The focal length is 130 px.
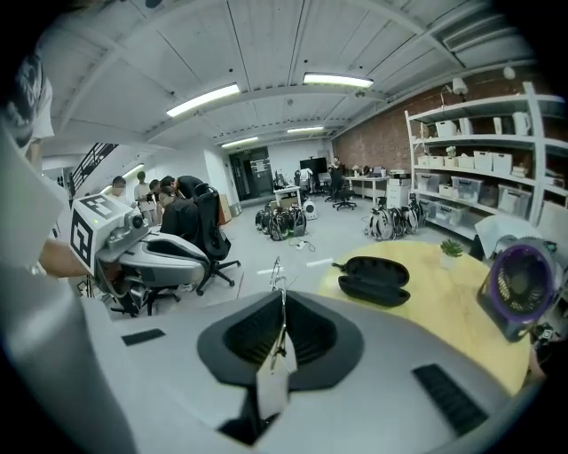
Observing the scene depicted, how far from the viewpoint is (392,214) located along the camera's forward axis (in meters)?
1.593

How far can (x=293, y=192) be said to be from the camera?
348.7 cm

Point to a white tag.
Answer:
[276, 381]

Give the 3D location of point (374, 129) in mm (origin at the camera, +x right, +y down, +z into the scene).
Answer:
(2535, -2644, 2840)

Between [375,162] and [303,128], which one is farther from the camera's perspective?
[303,128]

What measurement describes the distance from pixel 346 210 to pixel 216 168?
4175 mm

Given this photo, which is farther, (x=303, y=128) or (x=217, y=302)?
(x=303, y=128)

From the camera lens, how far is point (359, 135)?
352.5 centimetres

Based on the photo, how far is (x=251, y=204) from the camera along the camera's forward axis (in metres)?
5.173

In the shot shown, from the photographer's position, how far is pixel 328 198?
452.8cm

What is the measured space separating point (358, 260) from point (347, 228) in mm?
2130

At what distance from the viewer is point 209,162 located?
11.649ft

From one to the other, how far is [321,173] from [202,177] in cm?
454.6

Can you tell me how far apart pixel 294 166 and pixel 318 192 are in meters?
1.570

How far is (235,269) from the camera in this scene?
5.556 ft

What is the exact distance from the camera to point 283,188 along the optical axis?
3.223 m

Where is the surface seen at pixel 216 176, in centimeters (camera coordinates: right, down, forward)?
(-217.0, -150.8, 391.1)

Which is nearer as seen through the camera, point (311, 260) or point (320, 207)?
point (311, 260)
